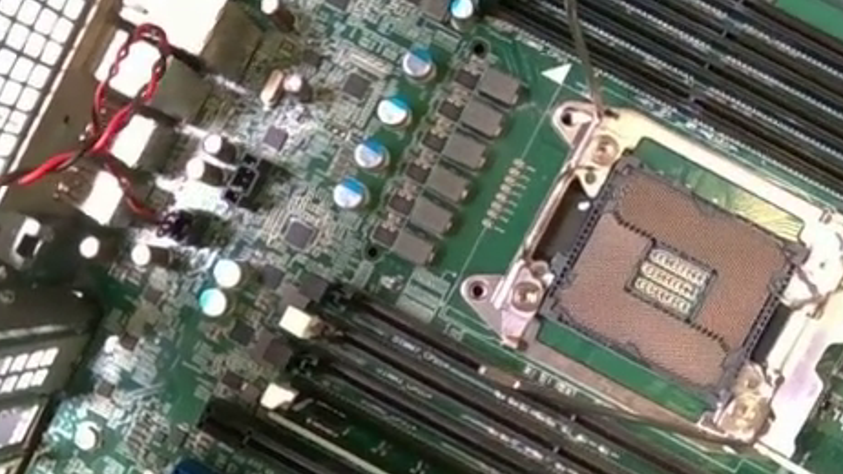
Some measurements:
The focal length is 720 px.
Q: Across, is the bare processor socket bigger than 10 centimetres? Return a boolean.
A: False
